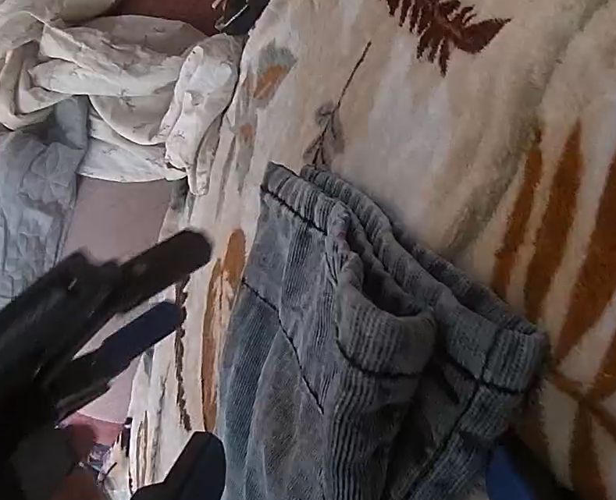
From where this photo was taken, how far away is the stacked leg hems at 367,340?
11 centimetres
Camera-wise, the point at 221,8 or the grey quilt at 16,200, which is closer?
the point at 221,8
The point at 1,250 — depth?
60 centimetres
